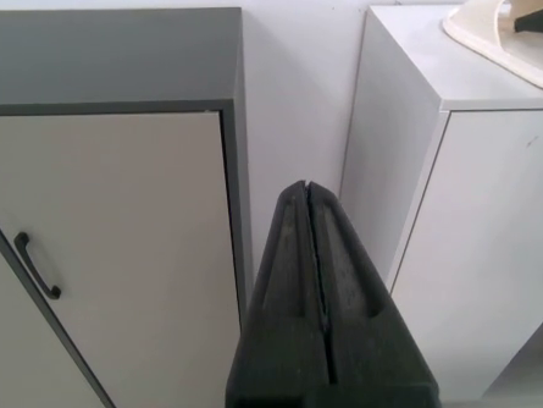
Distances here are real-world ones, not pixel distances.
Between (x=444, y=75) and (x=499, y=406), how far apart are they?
0.622 meters

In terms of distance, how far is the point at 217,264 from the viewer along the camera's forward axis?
12.98 inches

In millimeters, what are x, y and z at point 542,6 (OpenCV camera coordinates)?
(203, -148, 296)

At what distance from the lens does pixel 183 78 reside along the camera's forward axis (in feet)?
0.852

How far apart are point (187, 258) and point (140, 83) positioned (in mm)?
141

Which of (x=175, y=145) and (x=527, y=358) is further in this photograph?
(x=527, y=358)

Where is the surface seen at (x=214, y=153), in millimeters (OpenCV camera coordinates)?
(-38, -33, 258)

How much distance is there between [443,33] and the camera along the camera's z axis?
341 millimetres

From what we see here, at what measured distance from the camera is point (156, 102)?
0.778 ft

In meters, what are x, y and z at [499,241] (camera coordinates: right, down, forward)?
(0.194, 0.032, 0.333)

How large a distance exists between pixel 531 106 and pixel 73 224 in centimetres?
32.9

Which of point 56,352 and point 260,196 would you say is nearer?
point 56,352

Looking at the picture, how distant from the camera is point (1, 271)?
0.331 metres

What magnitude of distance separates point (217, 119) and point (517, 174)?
21.9 cm

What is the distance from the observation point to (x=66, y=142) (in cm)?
25.3

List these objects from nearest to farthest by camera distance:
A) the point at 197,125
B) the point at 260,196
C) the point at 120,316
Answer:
the point at 197,125 < the point at 120,316 < the point at 260,196

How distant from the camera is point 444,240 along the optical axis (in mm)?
328

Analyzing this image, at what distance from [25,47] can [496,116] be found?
34.7 cm

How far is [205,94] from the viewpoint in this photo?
0.795 feet

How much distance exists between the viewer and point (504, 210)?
0.310 m

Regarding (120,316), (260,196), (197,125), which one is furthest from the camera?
(260,196)

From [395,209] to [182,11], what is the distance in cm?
27.5

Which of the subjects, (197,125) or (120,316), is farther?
(120,316)
